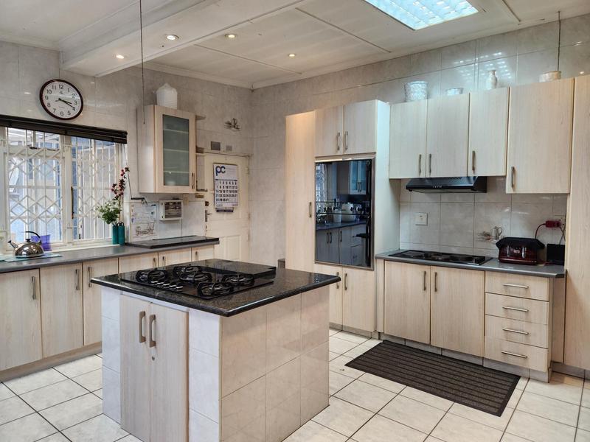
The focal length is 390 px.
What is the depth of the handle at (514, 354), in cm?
320.5
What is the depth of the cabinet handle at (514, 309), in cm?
308.5
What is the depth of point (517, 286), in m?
3.18
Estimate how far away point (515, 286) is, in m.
3.18
